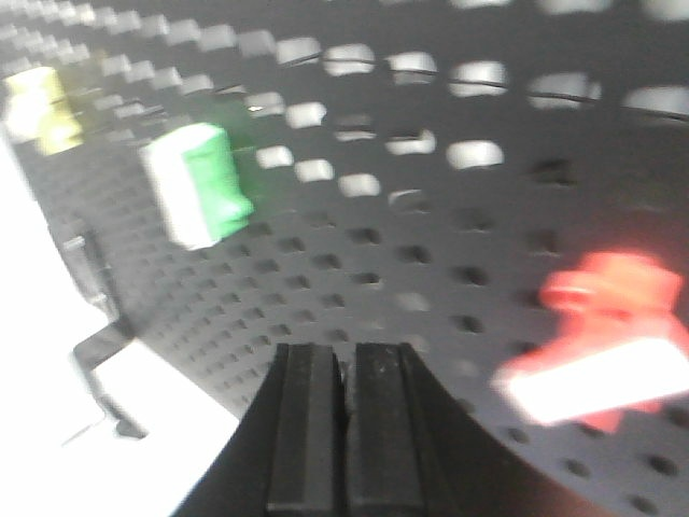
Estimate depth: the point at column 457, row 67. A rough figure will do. 12 centimetres
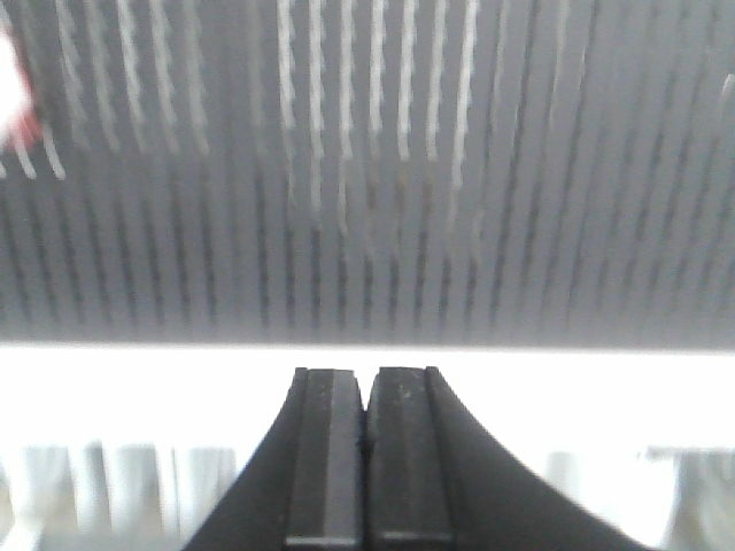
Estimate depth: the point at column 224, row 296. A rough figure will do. 35 centimetres
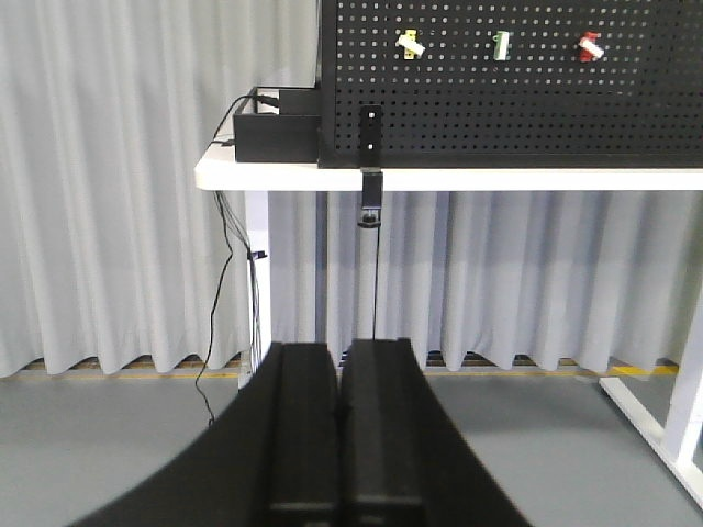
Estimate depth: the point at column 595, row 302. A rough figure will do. 173 centimetres
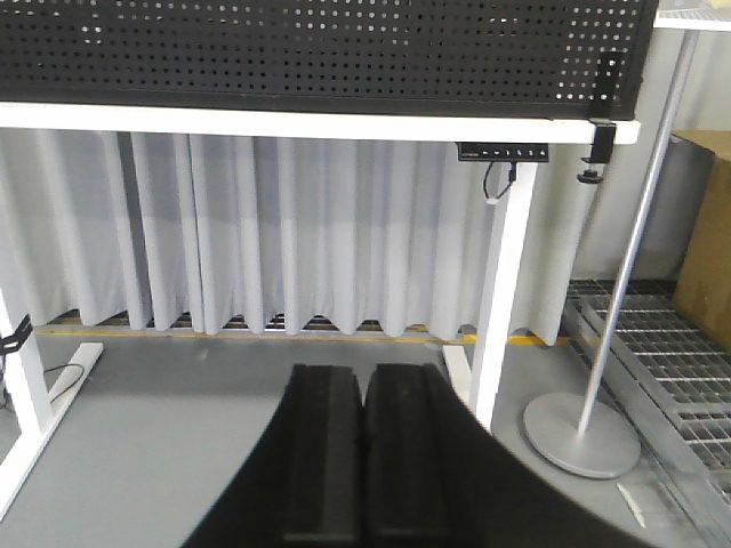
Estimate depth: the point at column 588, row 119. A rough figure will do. 83 centimetres
